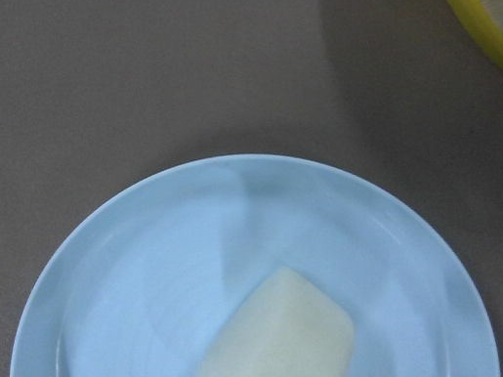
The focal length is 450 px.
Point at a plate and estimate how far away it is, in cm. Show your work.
Position in the image: (127, 307)
Edge pixels: (44, 270), (464, 270)
Size in pixels = 464 - 44 = 420 px
True size ~ 15.4 cm
Depth = focal length * true size / size in pixels = 450 * 15.4 / 420 = 16.5 cm
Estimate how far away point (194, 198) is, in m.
0.17
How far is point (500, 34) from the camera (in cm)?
16.8
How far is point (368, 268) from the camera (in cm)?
17.7
